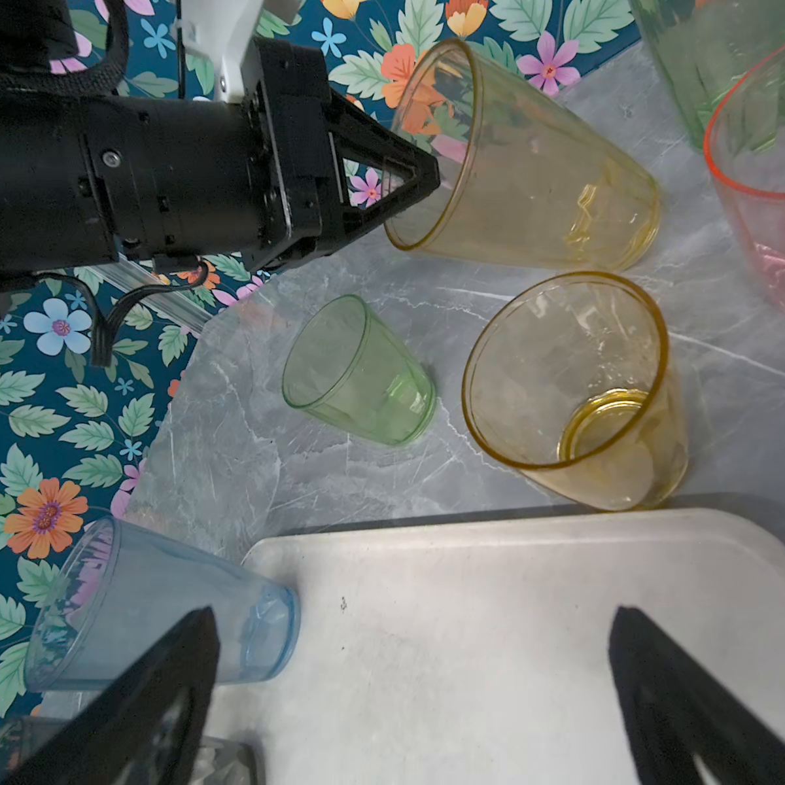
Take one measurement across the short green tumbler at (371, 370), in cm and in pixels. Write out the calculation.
Real size ≈ 7.2 cm
Opposite edges: (320, 419), (401, 342)
Apparent size = √((401 - 320)² + (419 - 342)²) = 112 px
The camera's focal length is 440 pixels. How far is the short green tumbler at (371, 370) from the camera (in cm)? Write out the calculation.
Depth = focal length · real size / apparent size = 440 · 7.2 / 112 = 28.3 cm
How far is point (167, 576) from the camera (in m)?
0.256
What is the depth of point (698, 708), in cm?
6.7
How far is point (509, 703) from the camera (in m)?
0.209
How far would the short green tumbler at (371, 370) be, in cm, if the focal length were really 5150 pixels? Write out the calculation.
Depth = focal length · real size / apparent size = 5150 · 7.2 / 112 = 331.1 cm
